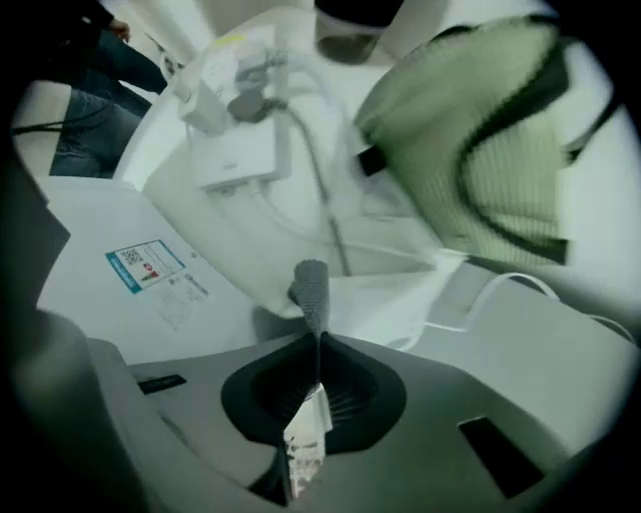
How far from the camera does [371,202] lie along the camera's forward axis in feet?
0.613

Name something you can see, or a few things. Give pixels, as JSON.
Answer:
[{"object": "grey cloth", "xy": [311, 289]}]
